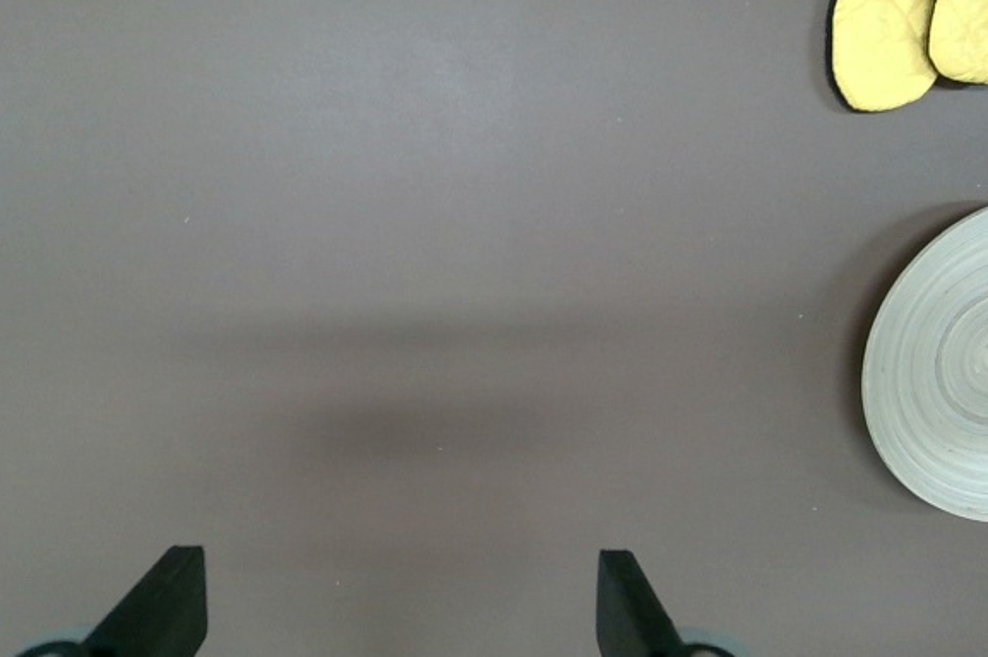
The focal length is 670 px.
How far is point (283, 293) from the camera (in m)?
0.56
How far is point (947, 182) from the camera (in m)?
0.57
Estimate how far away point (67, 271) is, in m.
0.56
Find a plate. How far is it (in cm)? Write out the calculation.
Position in the image: (927, 355)
Opposite edges: (925, 248), (925, 500)
Apparent size = 500 - 248 = 252 px
Actual size ≈ 22.7 cm
Distance from the camera = focal length * actual size / apparent size = 670 * 22.7 / 252 = 60.4 cm
